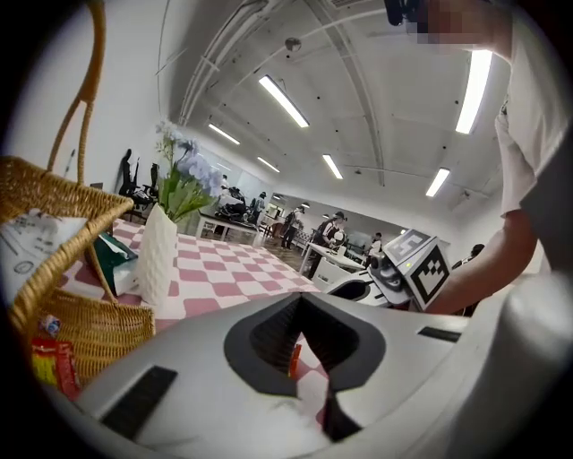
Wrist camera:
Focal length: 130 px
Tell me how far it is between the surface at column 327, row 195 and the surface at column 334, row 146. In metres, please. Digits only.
1.770

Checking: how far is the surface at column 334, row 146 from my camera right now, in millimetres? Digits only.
3572

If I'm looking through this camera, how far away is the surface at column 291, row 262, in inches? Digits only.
130.2

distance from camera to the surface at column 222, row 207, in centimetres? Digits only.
147.1

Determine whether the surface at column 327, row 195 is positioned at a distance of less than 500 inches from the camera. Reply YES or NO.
YES

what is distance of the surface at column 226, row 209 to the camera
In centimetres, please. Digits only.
150.5

